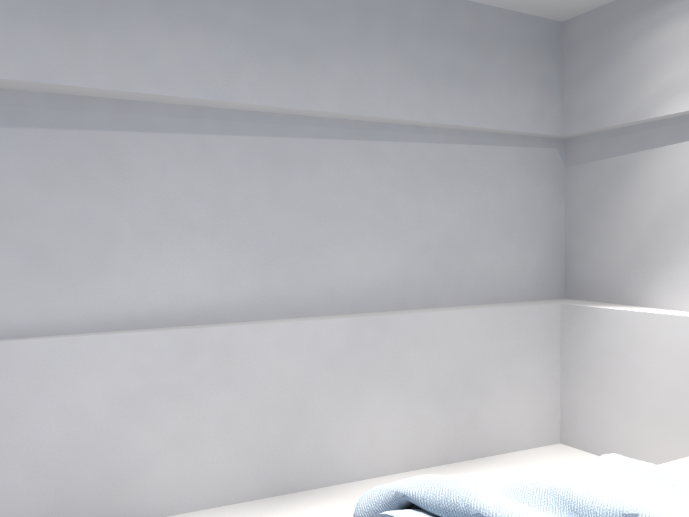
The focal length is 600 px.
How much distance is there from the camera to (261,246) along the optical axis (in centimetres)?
315

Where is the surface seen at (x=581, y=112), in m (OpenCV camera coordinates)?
(1.52, -0.94, 3.84)

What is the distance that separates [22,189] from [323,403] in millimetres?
1784

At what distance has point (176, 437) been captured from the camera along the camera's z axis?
9.45 ft

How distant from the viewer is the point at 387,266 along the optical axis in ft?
11.5

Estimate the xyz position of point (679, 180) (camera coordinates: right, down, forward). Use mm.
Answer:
(1892, -442, 3366)

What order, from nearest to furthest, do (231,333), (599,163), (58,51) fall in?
(58,51), (231,333), (599,163)

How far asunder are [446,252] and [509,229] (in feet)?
1.73

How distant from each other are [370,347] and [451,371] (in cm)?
56

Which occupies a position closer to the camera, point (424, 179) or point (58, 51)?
point (58, 51)

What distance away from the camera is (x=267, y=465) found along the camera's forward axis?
10.1 ft

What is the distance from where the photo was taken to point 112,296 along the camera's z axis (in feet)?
9.28

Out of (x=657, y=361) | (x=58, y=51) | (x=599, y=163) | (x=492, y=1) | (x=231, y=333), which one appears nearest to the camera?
(x=58, y=51)

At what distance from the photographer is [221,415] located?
9.72ft

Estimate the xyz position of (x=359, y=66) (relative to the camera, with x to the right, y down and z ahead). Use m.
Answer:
(0.08, -1.04, 3.24)

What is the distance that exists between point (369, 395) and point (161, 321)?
1.18 m

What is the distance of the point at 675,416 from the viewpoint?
3.22 m

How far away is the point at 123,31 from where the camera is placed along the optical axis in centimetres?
267

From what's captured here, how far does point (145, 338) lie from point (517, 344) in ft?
7.18

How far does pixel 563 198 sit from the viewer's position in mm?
4110

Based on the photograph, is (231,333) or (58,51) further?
(231,333)

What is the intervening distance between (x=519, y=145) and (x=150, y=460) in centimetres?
290

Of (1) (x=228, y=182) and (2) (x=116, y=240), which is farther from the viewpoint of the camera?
(1) (x=228, y=182)
